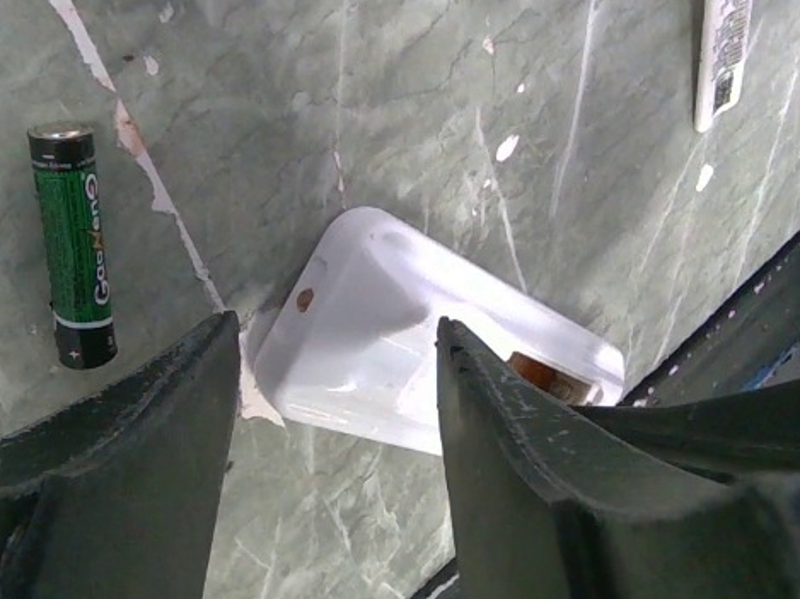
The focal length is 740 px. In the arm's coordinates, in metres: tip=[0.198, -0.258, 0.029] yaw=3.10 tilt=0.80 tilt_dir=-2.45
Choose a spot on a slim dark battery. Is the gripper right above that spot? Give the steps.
Slim dark battery: at (58, 142)
Where the gripper would land: (311, 314)
Gap right in the image ≈ -0.046 m
Gap up in the image ≈ 0.043 m
Image right, in the arm's axes = (cos(yaw), sin(yaw)) = (cos(3.10), sin(3.10)) = (-0.999, 0.042)
Image up, in the arm's axes = (-sin(yaw), cos(yaw)) = (-0.042, -0.999)
Move = gap right · image right + gap up · image up = -0.046 · (-0.999, 0.042) + 0.043 · (-0.042, -0.999) = (0.044, -0.045) m
Target = tip + move = (0.198, -0.258) + (0.044, -0.045) = (0.242, -0.303) m
Distance to move = √(0.044² + (-0.045)²) = 0.063 m
Lined up (within 0.02 m)? 0.063 ≥ 0.02, so no
